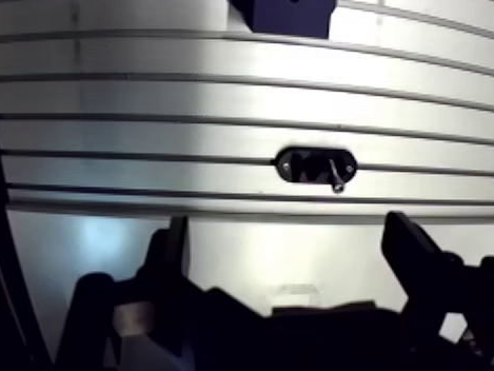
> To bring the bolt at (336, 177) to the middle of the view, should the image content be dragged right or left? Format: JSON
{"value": "left"}
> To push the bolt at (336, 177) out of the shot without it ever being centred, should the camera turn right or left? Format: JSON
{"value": "left"}
